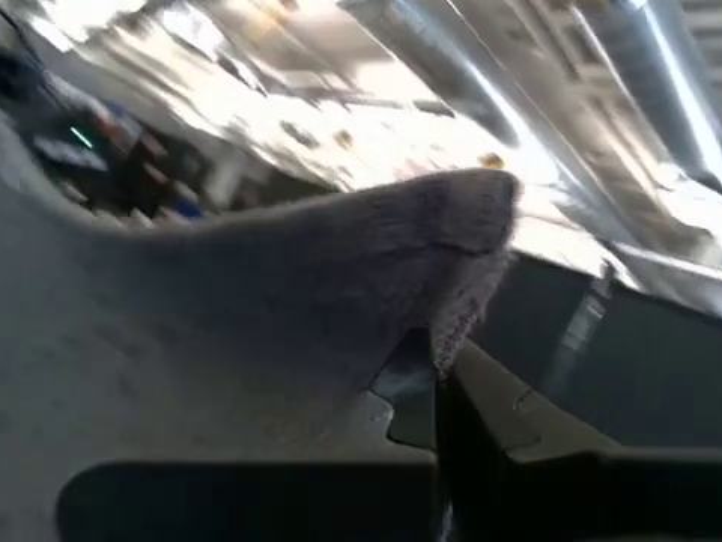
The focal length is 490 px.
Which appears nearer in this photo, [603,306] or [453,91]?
[603,306]

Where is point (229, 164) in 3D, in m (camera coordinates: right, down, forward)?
(-1.208, -0.976, 4.553)

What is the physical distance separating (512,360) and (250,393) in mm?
1656

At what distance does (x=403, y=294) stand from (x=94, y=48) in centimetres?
505.0

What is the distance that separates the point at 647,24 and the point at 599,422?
5.563 ft

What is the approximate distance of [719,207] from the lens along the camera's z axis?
108.74 inches

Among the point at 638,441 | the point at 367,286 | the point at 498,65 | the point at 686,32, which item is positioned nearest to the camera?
the point at 367,286

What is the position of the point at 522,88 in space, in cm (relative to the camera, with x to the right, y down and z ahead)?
(104.1, -117.3, 309.4)

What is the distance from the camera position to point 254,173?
15.241ft

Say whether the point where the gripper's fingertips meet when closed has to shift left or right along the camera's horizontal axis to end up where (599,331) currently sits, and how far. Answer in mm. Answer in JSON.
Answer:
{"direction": "right", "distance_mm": 725}

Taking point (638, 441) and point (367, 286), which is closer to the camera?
point (367, 286)

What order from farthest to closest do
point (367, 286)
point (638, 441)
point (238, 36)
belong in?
1. point (238, 36)
2. point (638, 441)
3. point (367, 286)

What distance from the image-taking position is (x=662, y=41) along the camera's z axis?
2.065 meters

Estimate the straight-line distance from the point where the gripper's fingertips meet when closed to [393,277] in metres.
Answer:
0.019

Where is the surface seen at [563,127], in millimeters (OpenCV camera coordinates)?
(1346, -953, 3186)

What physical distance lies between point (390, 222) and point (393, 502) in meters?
0.080

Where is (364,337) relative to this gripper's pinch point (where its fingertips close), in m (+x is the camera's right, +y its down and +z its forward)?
(-0.014, -0.003, 0.005)

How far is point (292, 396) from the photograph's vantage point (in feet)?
0.393

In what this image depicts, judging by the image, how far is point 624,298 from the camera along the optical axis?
1.458m

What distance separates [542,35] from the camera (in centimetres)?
268.0

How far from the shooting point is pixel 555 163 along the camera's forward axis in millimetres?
3369

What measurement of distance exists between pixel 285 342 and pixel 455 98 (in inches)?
136.91

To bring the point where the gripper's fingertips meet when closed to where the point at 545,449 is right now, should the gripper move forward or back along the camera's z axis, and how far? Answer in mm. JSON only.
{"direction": "back", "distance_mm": 52}

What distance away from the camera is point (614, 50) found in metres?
2.173

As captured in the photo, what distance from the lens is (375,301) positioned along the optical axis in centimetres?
11.3

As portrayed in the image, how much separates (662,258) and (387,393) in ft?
14.587

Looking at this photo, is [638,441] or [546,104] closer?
[638,441]
